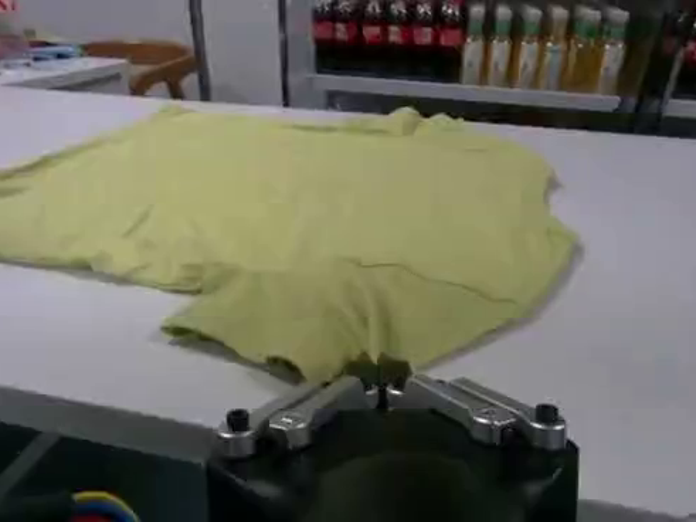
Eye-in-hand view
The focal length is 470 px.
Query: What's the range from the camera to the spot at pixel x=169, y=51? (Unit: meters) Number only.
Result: 1.81
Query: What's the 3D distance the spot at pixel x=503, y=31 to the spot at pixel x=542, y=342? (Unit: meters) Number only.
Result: 1.23
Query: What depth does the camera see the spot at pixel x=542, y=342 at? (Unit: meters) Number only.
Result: 0.25
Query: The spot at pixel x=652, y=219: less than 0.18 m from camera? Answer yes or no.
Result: no
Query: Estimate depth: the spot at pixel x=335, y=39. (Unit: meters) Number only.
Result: 1.35
